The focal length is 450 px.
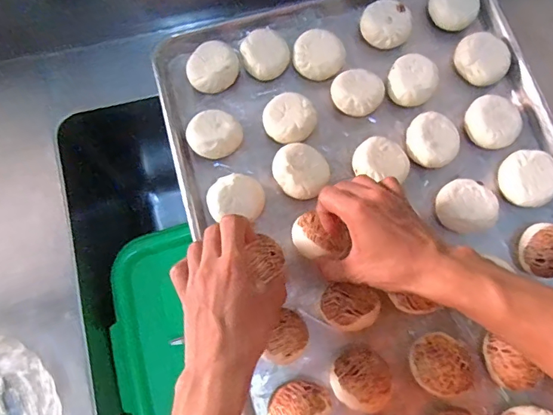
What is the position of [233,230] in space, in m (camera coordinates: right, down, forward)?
(-0.036, 0.019, 0.374)

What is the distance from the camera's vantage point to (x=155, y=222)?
31.07 inches

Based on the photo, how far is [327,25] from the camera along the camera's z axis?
532 millimetres

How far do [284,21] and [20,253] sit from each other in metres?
0.39

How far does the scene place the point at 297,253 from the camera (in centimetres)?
46.6

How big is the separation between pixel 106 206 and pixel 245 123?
0.34m

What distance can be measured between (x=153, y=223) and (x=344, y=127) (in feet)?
1.37

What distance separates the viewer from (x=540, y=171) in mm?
465

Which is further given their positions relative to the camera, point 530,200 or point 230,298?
point 530,200

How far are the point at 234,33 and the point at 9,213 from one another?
321mm

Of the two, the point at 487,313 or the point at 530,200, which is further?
the point at 530,200

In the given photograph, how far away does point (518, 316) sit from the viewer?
0.33 meters

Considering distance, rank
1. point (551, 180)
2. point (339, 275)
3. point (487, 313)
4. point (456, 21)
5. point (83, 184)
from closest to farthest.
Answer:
point (487, 313), point (339, 275), point (551, 180), point (456, 21), point (83, 184)

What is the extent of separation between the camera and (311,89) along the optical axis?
1.692 feet

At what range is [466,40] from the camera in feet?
1.62

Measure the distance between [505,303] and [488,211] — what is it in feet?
0.47

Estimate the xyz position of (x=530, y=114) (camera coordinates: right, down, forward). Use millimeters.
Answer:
(282, -103, 503)

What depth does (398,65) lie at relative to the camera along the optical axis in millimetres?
497

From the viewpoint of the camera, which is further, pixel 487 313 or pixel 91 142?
pixel 91 142

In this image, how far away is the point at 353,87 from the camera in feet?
1.61

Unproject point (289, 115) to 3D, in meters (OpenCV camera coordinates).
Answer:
(0.014, -0.097, 0.481)

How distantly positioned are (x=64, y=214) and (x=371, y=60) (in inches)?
15.40

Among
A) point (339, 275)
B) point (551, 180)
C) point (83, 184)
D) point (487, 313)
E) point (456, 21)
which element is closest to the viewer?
point (487, 313)
